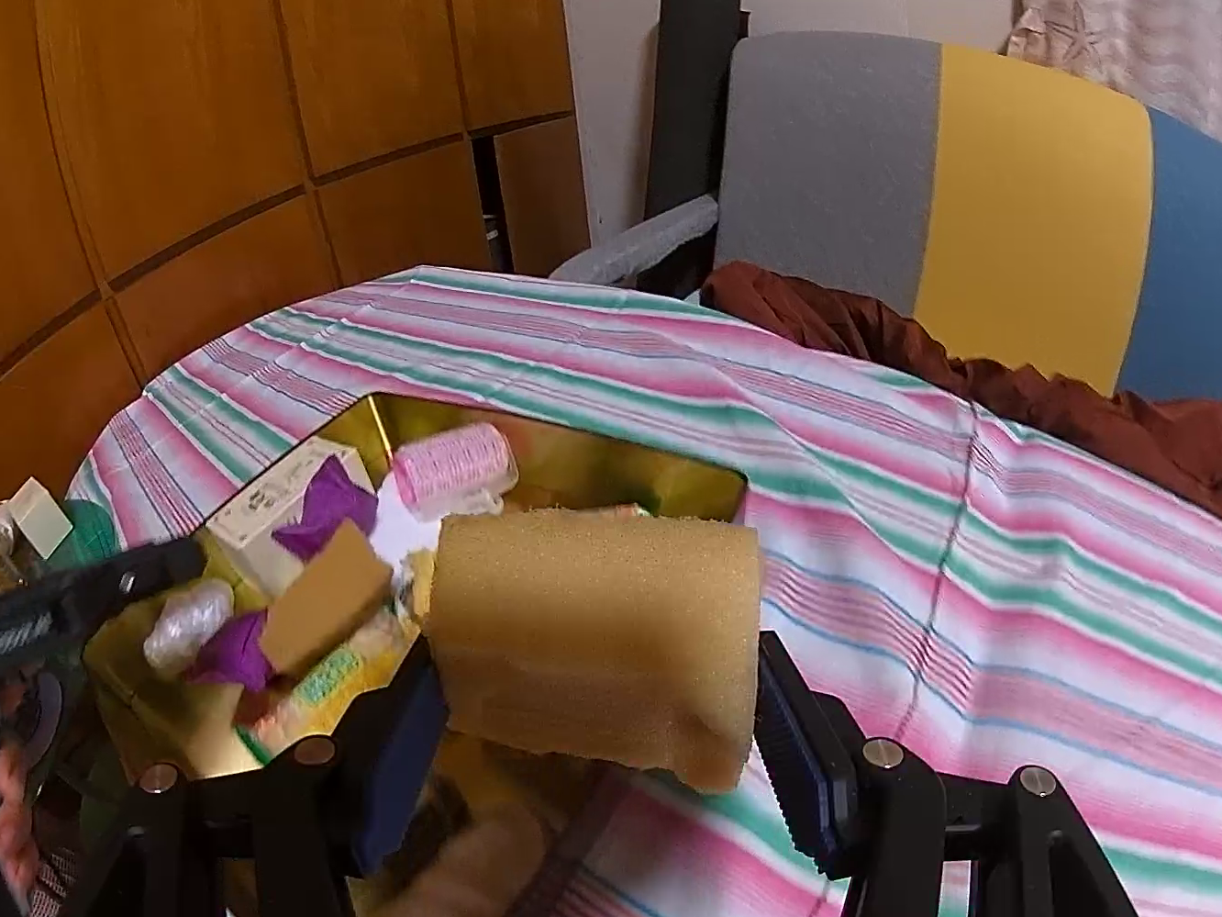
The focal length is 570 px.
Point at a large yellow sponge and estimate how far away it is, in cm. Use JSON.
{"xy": [596, 636], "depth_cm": 10.0}
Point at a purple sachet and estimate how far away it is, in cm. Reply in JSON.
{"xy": [331, 499], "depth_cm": 27.4}
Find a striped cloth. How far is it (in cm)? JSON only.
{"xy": [999, 599], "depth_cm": 24.2}
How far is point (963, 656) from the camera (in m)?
0.222
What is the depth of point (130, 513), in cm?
37.7
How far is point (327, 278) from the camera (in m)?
0.838
